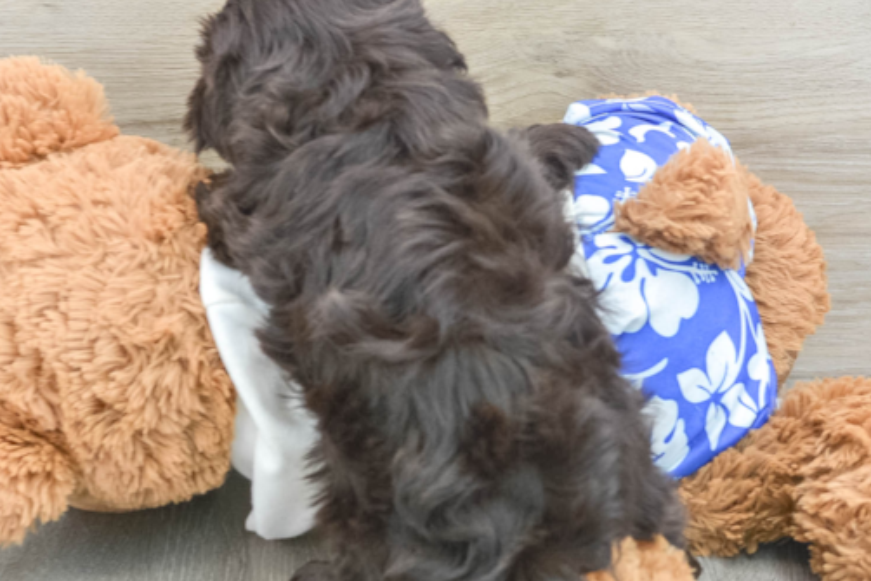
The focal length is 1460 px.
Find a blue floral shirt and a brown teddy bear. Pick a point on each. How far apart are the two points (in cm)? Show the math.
Blue floral shirt: pixel (670, 292), depth ≈ 59.1 cm
Brown teddy bear: pixel (158, 396), depth ≈ 57.4 cm
Difference in the image plane ≈ 20.8 cm
Depth difference = 59.1 - 57.4 = 1.7 cm
Straight-line distance = sqrt(difference in the image plane^2 + depth difference^2) = sqrt(20.8^2 + 1.7^2) = 20.9 cm
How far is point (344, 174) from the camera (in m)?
0.533
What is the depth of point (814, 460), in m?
0.617
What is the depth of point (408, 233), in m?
0.517
